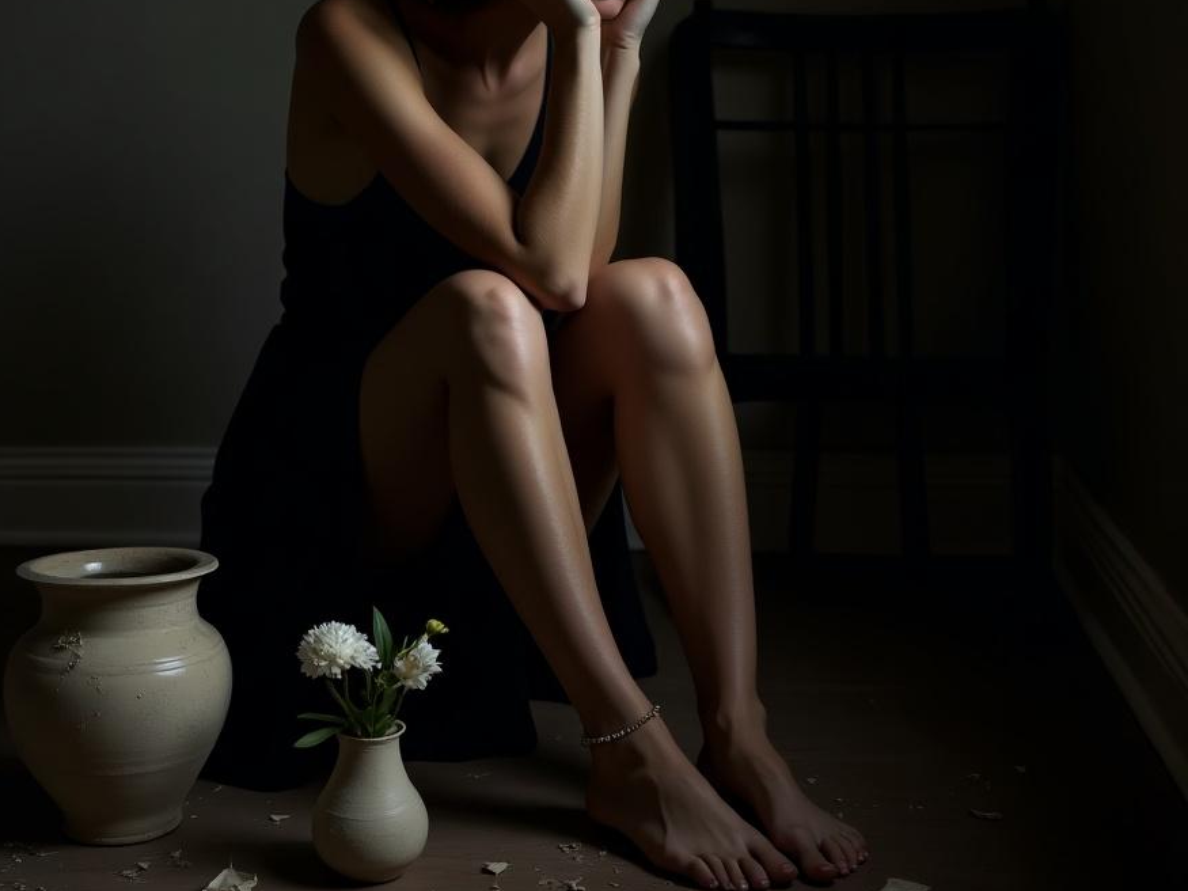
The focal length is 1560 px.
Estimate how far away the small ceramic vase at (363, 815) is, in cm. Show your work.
Edges: (370, 739), (370, 883)
True size ≈ 13.0 cm
Size in the image = 883 − 739 = 144 px
Depth = focal length × true size / size in the image = 1560 × 13.0 / 144 = 140.8 cm
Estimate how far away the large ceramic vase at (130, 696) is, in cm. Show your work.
Edges: (117, 546), (117, 846)
True size ≈ 27.9 cm
Size in the image = 846 − 546 = 300 px
Depth = focal length × true size / size in the image = 1560 × 27.9 / 300 = 145.1 cm
